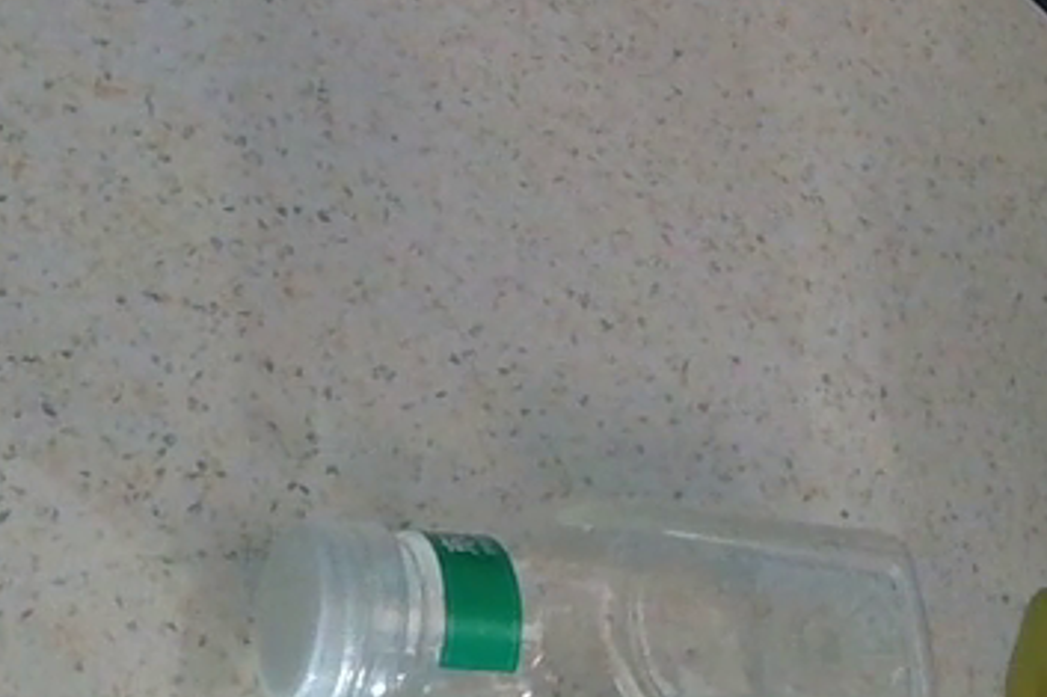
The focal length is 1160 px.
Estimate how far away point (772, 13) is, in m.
0.453
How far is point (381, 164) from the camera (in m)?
0.335
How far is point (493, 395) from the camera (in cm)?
32.3
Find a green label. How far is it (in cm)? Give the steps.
Pixel: (479, 576)
Edges: (470, 539), (485, 671)
Apparent span = √((485 - 470)² + (671 - 539)²) = 133 px
Actual span ≈ 2.8 cm
Depth = focal length × actual span / apparent span = 1160 × 2.8 / 133 = 24.4 cm
